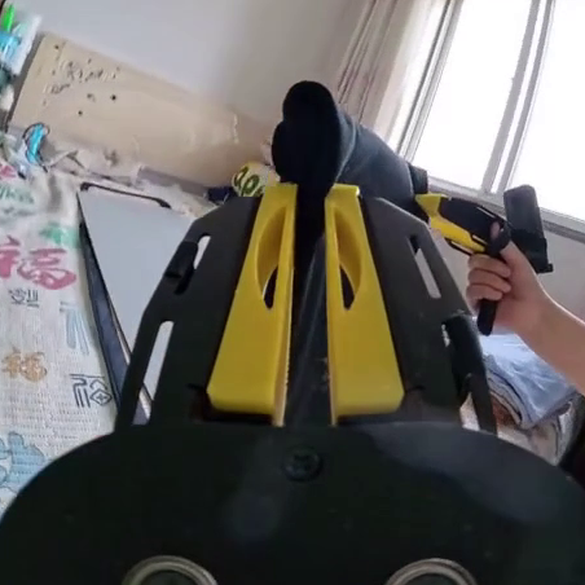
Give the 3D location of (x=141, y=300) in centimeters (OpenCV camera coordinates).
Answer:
(-50.2, 4.8, 118.6)

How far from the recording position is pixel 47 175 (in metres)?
1.99

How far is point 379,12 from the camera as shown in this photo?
2930 millimetres

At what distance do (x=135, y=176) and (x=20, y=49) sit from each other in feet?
5.03

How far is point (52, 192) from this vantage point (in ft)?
5.77

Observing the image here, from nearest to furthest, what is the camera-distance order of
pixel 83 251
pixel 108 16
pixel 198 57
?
pixel 83 251 < pixel 108 16 < pixel 198 57

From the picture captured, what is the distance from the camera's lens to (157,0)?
8.158ft

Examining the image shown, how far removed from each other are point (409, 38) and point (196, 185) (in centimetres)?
257.6

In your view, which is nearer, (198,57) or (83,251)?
(83,251)

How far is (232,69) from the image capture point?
3.20m

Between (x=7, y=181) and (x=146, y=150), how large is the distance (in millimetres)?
1684

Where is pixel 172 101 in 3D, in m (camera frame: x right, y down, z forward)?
(-1.186, -1.752, 3.029)

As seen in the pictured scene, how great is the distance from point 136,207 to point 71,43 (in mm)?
1823

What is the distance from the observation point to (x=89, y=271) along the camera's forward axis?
1223mm

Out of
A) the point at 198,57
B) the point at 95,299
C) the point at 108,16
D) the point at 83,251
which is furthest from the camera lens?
the point at 198,57

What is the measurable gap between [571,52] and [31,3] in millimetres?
4748

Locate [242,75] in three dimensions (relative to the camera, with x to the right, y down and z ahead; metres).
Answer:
(-0.553, -2.212, 3.291)

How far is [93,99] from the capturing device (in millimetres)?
2606

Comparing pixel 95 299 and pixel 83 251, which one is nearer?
pixel 95 299

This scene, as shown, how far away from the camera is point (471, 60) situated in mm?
2733

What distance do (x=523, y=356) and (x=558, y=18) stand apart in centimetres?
295.7

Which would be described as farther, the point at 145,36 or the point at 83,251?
the point at 145,36

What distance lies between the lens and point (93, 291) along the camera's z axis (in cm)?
112.3
